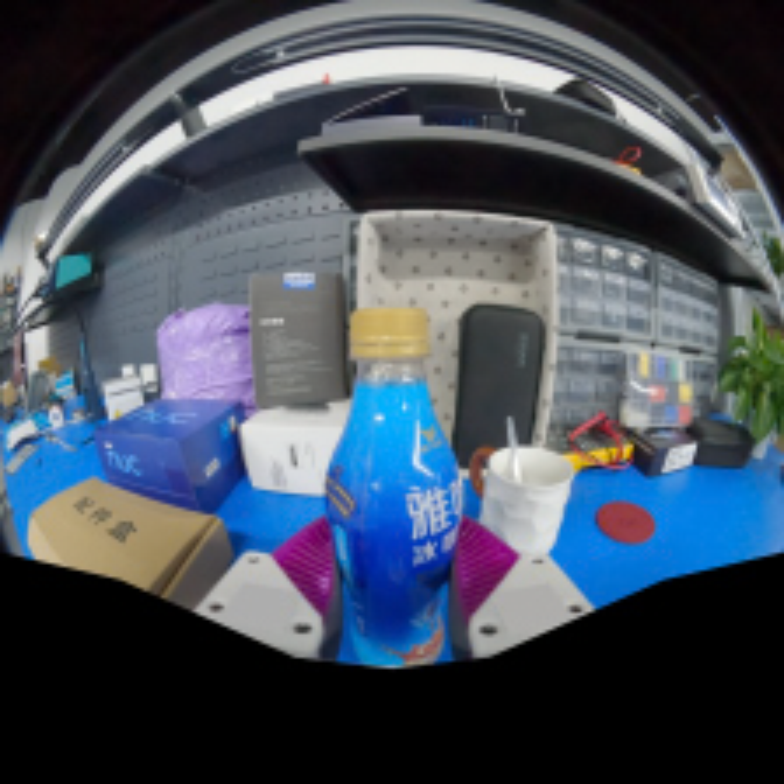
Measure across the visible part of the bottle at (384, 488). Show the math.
Physical span ≈ 4.6 cm
Endpoints: (327, 488), (460, 488)
Span in the image = 460 − 327 = 133 px
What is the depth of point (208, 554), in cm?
19.6
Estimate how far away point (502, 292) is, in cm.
41.2
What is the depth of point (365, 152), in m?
0.31
